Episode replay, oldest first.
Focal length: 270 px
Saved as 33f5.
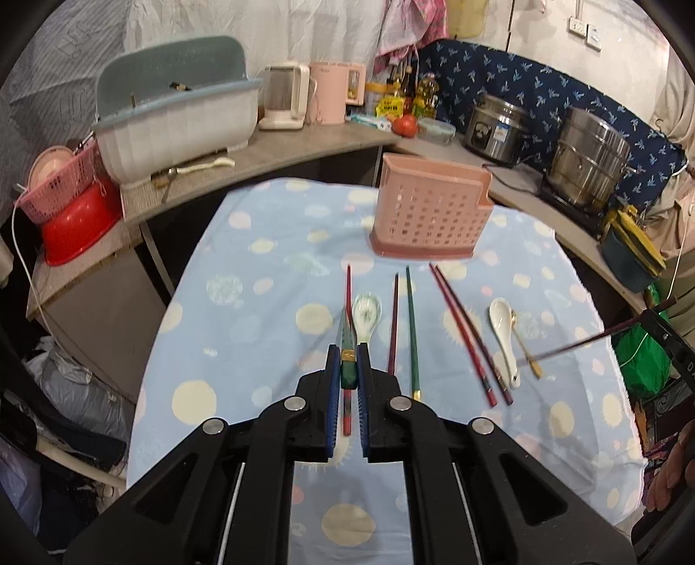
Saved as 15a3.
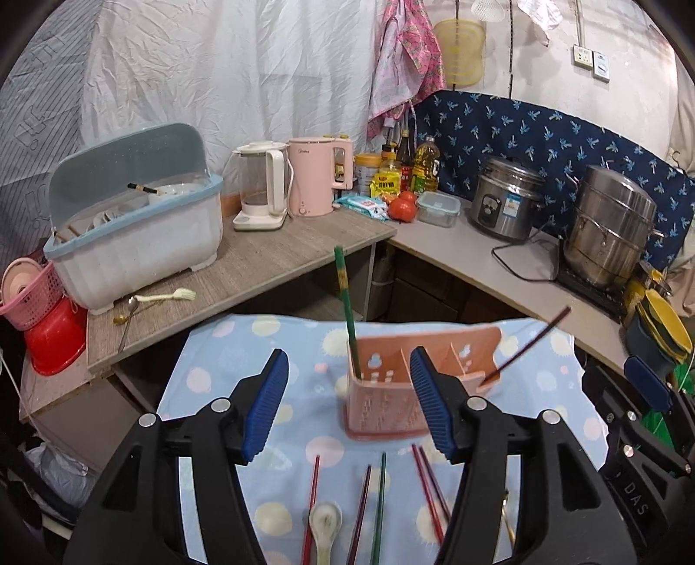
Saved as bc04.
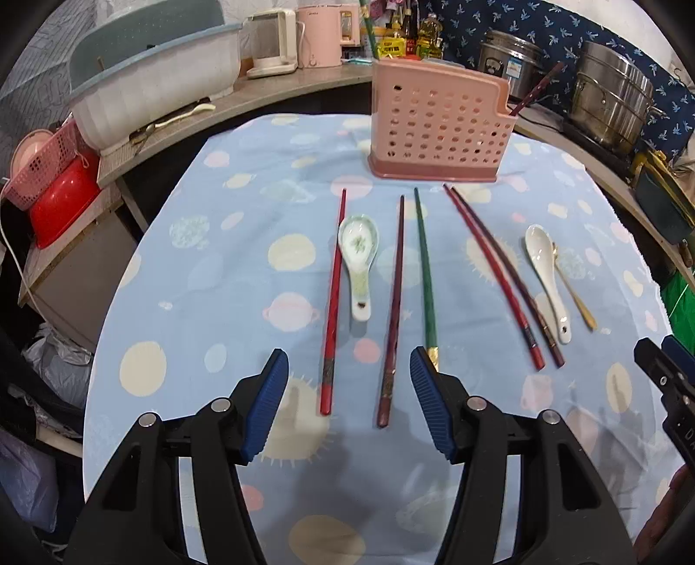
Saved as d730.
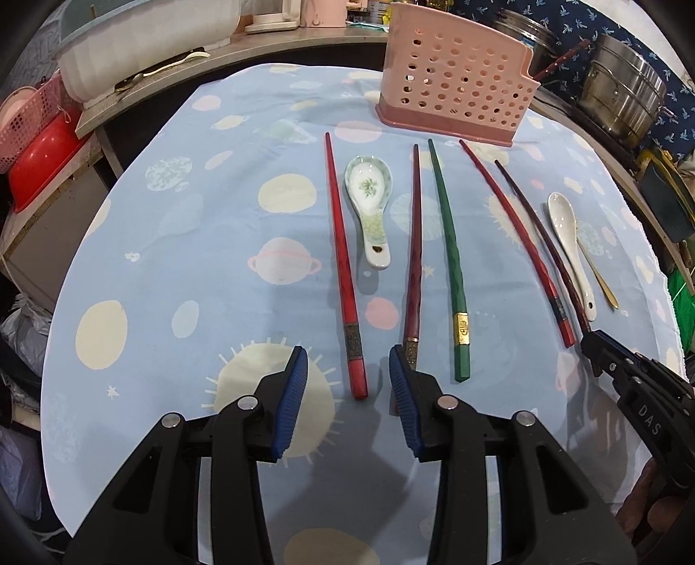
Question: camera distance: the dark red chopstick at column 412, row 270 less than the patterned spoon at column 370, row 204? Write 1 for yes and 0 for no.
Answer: 1

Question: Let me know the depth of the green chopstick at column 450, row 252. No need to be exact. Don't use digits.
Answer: Eighteen centimetres.

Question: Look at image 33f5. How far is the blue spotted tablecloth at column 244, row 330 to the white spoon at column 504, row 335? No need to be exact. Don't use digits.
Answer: Thirty-five centimetres.

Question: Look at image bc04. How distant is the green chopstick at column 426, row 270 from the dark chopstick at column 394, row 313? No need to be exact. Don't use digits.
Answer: Five centimetres.

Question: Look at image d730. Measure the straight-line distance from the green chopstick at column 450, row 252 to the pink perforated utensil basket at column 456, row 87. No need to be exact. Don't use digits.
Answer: Nineteen centimetres.

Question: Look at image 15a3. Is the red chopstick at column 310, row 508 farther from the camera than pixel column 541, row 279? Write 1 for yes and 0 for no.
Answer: 0

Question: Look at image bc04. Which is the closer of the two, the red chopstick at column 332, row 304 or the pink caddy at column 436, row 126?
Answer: The red chopstick.

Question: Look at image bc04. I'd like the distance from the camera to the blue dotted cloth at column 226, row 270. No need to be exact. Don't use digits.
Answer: Twenty-three centimetres.

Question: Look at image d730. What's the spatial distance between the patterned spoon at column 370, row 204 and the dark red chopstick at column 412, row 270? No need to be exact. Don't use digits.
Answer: Six centimetres.

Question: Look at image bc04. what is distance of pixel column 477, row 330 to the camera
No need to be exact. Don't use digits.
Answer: Twenty centimetres.

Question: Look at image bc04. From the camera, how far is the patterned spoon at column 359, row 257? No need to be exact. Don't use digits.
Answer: Twenty-four centimetres.

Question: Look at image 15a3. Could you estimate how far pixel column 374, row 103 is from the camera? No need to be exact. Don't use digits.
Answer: Ninety-three centimetres.

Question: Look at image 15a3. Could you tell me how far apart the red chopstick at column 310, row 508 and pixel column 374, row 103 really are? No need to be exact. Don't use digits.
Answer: One hundred twenty-four centimetres.

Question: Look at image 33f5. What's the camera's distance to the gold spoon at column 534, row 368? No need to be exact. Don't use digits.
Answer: Twenty-nine centimetres.

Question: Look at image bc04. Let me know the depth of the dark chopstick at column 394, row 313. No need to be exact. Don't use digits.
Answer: Twenty-one centimetres.

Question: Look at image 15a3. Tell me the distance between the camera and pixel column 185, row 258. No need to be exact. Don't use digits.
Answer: Forty-seven centimetres.

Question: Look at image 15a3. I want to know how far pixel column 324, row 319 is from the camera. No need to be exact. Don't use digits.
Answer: Ninety-two centimetres.

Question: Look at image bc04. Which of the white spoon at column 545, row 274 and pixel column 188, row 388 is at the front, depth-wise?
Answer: Pixel column 188, row 388.

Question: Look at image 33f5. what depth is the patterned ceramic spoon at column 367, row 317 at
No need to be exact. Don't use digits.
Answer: Thirty-four centimetres.

